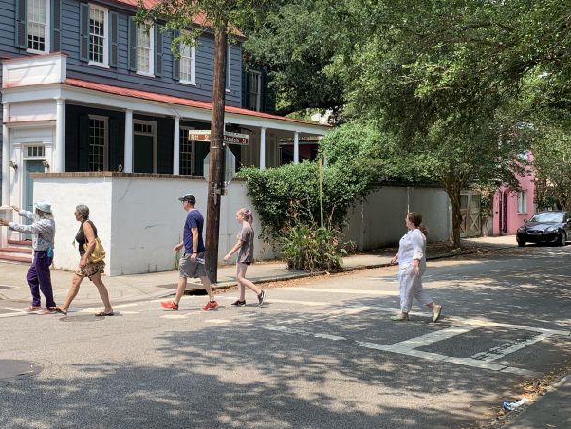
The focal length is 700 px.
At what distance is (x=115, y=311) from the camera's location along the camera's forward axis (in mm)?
11294

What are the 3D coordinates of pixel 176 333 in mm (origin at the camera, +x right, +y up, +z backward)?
(-1409, -1542, -9100)

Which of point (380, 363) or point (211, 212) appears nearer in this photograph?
point (380, 363)

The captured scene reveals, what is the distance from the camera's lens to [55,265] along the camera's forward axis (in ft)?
54.4

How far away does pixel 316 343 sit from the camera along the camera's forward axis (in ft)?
28.4

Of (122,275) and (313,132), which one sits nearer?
(122,275)

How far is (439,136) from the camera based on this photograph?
20.5m

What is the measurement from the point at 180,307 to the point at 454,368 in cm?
550

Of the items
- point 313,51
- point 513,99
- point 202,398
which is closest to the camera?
point 202,398

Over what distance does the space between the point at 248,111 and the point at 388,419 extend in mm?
19684

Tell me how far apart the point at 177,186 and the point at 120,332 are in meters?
8.48

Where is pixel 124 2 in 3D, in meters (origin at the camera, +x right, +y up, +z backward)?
(-5.08, 6.71, -21.87)

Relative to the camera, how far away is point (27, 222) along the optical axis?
1911 cm

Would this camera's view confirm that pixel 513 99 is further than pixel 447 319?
Yes

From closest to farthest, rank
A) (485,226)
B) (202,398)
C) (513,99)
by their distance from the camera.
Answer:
(202,398), (513,99), (485,226)

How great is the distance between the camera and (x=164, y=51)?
77.1 feet

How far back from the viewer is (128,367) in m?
7.06

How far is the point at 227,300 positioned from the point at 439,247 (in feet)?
53.8

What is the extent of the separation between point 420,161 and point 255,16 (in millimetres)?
14118

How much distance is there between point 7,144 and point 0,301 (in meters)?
7.83

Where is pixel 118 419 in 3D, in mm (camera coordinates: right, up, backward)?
(-1288, -1571, -5394)

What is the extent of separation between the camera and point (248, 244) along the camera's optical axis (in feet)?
40.0

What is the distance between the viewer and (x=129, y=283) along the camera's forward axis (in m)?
14.8
